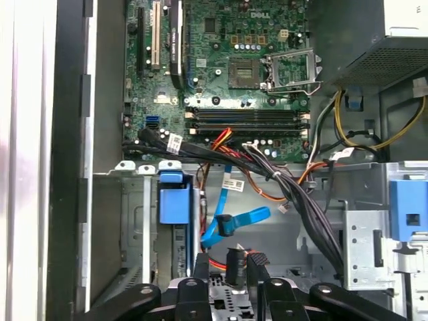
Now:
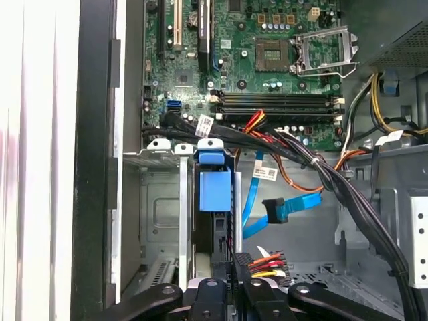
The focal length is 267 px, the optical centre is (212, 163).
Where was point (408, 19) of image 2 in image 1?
[357, 48]
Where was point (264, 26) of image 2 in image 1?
[236, 46]
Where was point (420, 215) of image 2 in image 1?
[354, 226]
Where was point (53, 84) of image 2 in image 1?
[41, 100]
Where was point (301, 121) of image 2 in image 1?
[270, 135]
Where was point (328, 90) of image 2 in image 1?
[296, 106]
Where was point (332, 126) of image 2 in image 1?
[299, 139]
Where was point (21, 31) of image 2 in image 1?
[11, 50]
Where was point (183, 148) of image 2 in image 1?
[146, 168]
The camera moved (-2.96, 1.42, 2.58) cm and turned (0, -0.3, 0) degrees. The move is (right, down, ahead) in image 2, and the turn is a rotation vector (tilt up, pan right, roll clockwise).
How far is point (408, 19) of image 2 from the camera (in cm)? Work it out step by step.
Same point in image 1: (357, 48)
Lens distortion: small
Corrected for the turn = (357, 48) rotated by (0, 0.3, 0) degrees = (359, 48)
Disparity in x = 359 - 408 = -49 px
Pixels from centre = 359 - 212 = 147 px
Depth = (focal length · move right - pixels from centre · move ahead) / disparity = (267 · (-2.96) - 147 · 2.58) / (-49) = (-790.32 - 379.26) / (-49) = -1169.58 / (-49) = 23.9 cm
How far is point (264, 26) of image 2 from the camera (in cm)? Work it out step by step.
Same point in image 1: (236, 46)
Lens distortion: small
Corrected for the turn = (236, 46) rotated by (0, 0.3, 0) degrees = (237, 46)
Disparity in x = 237 - 264 = -27 px
Pixels from centre = 237 - 212 = 25 px
Depth = (focal length · move right - pixels from centre · move ahead) / disparity = (267 · (-2.96) - 25 · 2.58) / (-27) = (-790.32 - 64.5) / (-27) = -854.82 / (-27) = 31.7 cm
